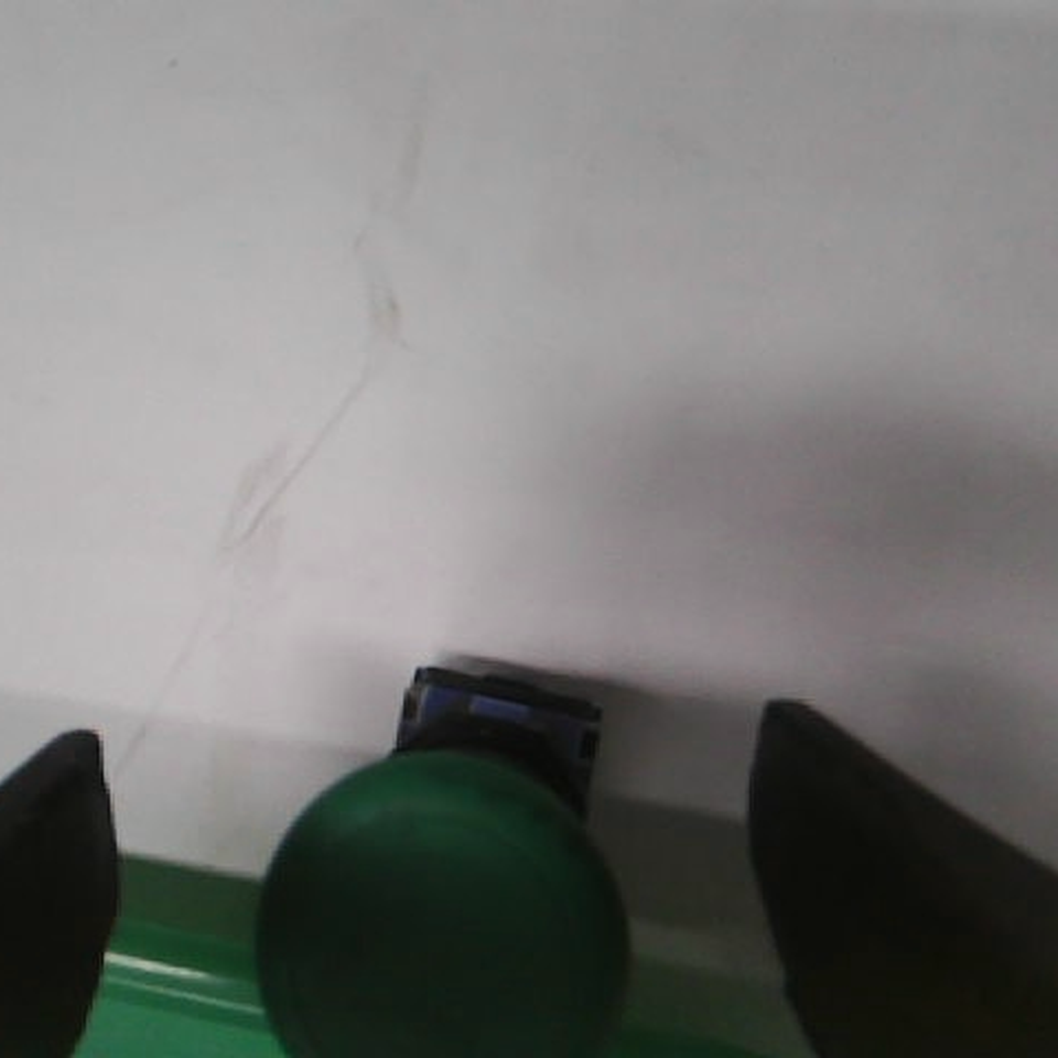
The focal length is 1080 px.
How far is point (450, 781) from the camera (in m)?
0.114
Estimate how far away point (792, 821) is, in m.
0.104
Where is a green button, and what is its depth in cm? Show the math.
Location: (444, 913)
Edges: (261, 904), (620, 904)
Apparent span = 620 − 261 = 359 px
True span ≈ 3.8 cm
Depth = focal length × true span ÷ apparent span = 1080 × 3.8 ÷ 359 = 11.4 cm
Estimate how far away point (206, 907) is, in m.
0.173
